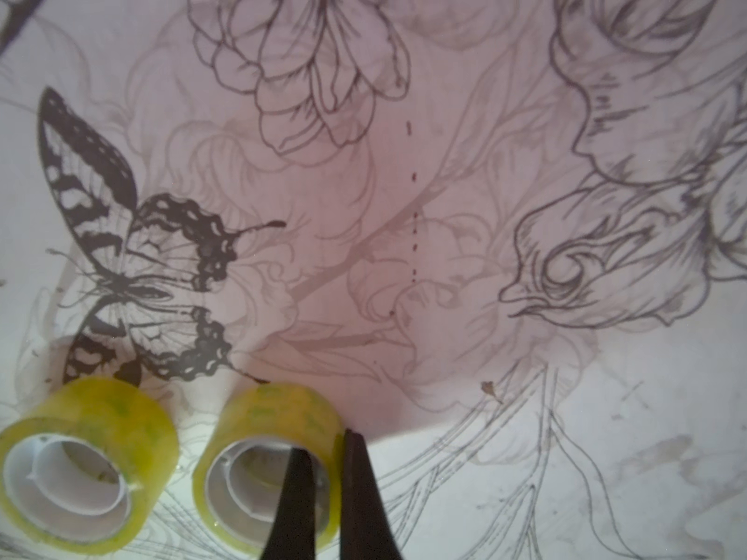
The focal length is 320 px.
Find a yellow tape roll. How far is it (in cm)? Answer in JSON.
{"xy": [80, 465], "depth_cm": 10.5}
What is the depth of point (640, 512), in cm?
10.1
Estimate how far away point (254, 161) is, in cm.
7.9
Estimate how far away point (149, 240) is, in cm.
8.5
